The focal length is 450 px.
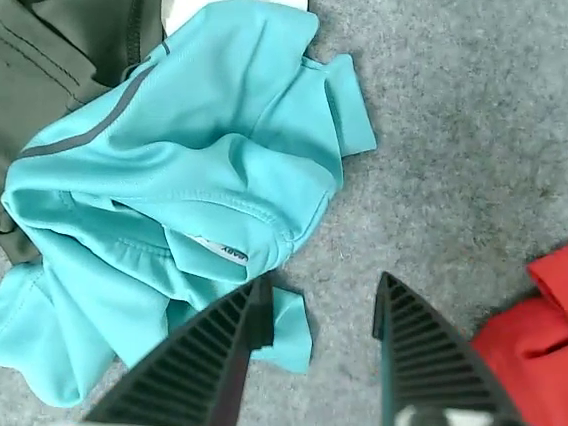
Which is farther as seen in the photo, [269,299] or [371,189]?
[371,189]

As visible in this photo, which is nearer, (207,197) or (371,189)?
(207,197)

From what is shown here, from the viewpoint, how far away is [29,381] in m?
0.235

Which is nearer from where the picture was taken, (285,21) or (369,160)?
(285,21)

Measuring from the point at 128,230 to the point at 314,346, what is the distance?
12.9cm

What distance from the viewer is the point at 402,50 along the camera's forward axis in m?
0.267

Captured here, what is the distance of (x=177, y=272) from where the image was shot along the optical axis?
0.227 meters

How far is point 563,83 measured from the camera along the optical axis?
10.41 inches

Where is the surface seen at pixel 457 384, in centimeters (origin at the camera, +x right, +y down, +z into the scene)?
(3.3, 3.3, 8.6)

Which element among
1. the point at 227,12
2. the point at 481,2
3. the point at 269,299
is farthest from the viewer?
the point at 481,2

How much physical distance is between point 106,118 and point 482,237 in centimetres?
21.5

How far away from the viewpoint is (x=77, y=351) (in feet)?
0.749

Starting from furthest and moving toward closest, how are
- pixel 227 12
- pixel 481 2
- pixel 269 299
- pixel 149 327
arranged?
pixel 481 2, pixel 149 327, pixel 227 12, pixel 269 299

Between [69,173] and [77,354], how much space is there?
0.313 ft

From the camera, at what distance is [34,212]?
20.0 centimetres

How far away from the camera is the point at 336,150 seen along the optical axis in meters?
0.247

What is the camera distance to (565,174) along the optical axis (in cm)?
26.6

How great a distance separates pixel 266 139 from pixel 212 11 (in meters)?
0.081

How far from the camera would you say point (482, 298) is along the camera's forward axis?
10.62 inches

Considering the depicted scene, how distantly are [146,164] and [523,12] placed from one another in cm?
23.3

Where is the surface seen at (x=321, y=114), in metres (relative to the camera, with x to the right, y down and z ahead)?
(0.020, -0.053, 0.244)

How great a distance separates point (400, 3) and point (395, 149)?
85 mm

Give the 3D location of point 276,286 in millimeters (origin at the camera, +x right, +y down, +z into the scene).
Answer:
(-5, 44, 273)
